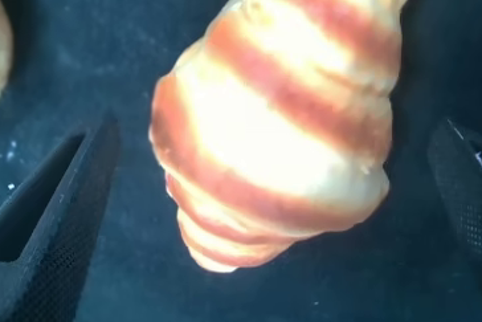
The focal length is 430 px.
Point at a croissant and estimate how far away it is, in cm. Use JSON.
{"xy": [284, 118], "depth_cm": 11.7}
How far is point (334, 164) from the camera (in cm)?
12.3
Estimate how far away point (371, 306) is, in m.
0.21
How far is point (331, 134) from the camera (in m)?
0.12
